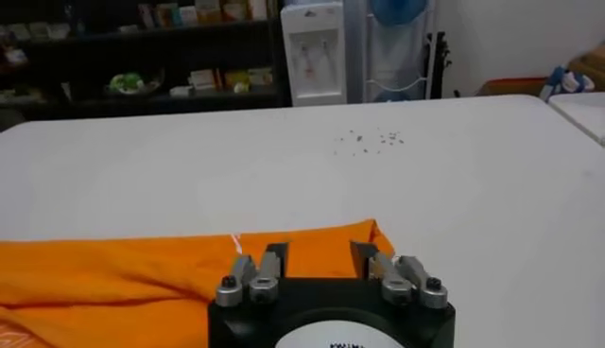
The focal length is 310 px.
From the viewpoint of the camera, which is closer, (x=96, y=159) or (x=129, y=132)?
(x=96, y=159)

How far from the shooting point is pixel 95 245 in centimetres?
37.8

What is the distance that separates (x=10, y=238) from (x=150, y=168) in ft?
0.647

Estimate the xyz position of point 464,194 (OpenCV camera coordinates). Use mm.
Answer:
(197, 24, 383)

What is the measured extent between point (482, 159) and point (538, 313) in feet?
0.783

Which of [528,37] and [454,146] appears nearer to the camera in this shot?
[454,146]

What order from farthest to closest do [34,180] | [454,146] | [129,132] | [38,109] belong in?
[38,109], [129,132], [34,180], [454,146]

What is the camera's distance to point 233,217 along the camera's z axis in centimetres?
39.8

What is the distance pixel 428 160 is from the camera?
453 millimetres

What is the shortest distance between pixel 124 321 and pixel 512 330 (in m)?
0.338

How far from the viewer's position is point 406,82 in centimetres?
192.9

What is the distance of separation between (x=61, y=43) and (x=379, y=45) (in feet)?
6.076

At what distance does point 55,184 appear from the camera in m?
0.518

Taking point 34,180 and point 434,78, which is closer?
point 34,180

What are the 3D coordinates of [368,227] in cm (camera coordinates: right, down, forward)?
(7.0, 5.8, 34.6)

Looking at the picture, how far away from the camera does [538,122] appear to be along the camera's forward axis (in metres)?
0.506

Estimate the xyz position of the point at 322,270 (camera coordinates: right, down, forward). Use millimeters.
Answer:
(17, 95, 309)

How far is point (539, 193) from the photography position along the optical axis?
370 millimetres

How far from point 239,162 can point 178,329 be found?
285 millimetres

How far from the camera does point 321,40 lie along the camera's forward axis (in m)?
1.511

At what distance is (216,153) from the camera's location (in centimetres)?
54.2

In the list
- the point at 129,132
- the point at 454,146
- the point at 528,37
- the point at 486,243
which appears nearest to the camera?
the point at 486,243

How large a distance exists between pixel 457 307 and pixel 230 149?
420mm
